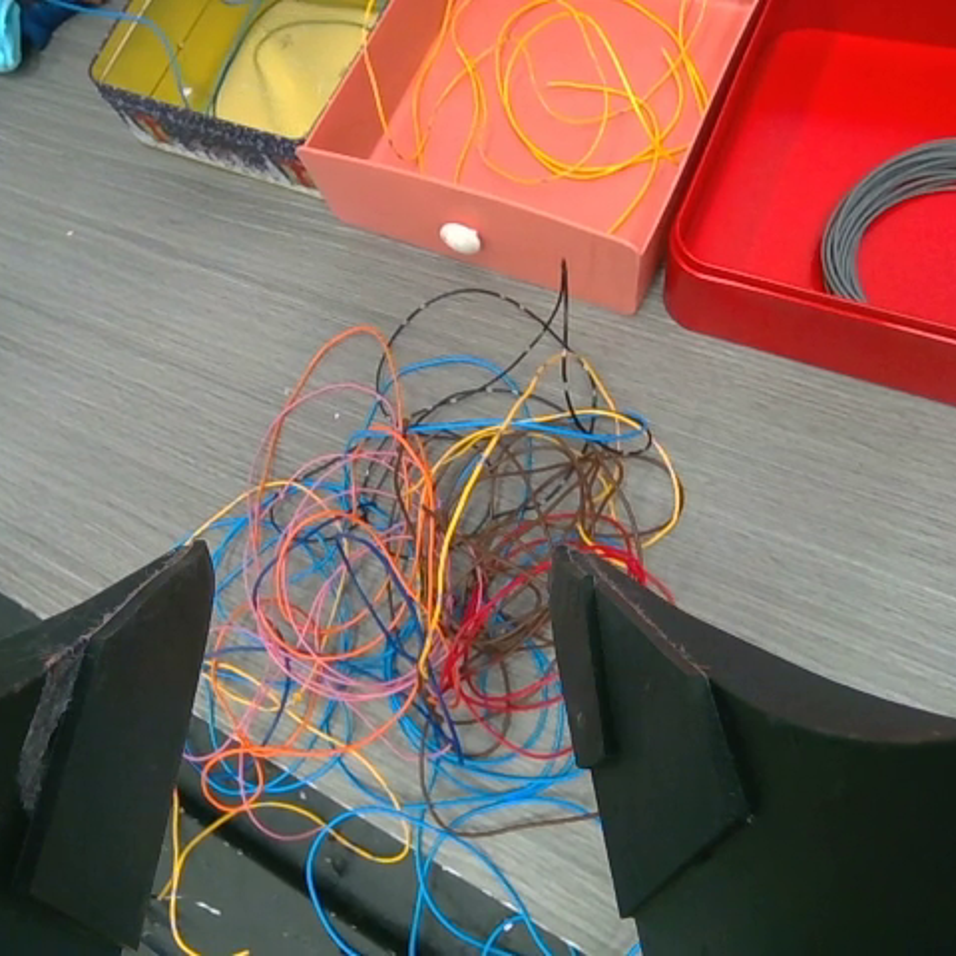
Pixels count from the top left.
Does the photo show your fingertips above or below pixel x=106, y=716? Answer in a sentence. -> The fingertips appear above pixel x=106, y=716 in the photo.
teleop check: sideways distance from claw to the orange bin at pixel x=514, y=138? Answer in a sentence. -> The lateral move that lines the hand up with the orange bin at pixel x=514, y=138 is 0.069 meters right.
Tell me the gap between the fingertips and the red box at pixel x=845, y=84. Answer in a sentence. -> From the end effector fingertips to the red box at pixel x=845, y=84 it is 0.405 meters.
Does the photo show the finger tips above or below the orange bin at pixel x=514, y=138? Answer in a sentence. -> In the photo, the finger tips are below the orange bin at pixel x=514, y=138.
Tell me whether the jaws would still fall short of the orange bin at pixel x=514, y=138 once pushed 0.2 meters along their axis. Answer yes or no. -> Yes.
